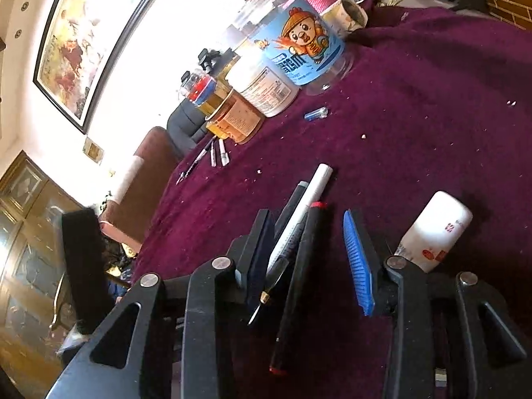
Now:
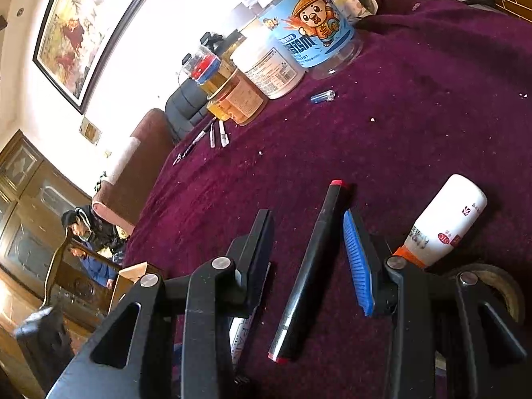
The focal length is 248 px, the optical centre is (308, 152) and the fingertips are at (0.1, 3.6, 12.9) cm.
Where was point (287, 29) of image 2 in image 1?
[278, 49]
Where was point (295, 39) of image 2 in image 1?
[287, 59]
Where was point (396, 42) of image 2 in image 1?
[385, 55]
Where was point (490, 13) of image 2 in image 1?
[476, 18]
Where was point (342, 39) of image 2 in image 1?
[333, 54]
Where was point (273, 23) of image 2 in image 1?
[264, 43]
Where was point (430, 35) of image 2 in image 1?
[418, 46]
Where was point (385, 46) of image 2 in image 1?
[375, 60]
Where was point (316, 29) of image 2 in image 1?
[306, 47]
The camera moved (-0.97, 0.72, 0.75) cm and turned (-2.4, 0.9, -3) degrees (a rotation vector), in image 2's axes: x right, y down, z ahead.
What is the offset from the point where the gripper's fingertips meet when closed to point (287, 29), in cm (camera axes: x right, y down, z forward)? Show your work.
Same point in image 1: (278, 49)
Lens distortion: too large to triangulate
Depth ≈ 28.7 cm
Right of the camera ≈ -2.5 cm
Down from the camera ≈ -15.6 cm
From the fingertips = (right, down, depth) - fingertips = (-2.5, -15.6, 28.7) - (0.1, 3.6, 12.9) = (-2.6, -19.2, 15.8) cm
If I closed now, would that point be between the fingertips? no
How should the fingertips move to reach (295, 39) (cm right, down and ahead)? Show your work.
Same point in image 1: (287, 59)
Lens distortion: small
With the camera's turn undone = (287, 59) rotated by (2.4, -0.9, 3) degrees = (288, 46)
Parallax in x = 288 - 295 = -7 px, too small to triangulate
Depth ≈ 29.8 cm
Right of the camera ≈ -1.6 cm
Down from the camera ≈ -14.5 cm
From the fingertips = (right, down, depth) - fingertips = (-1.6, -14.5, 29.8) - (0.1, 3.6, 12.9) = (-1.7, -18.1, 16.9) cm
If I closed now, would that point be between the fingertips? no
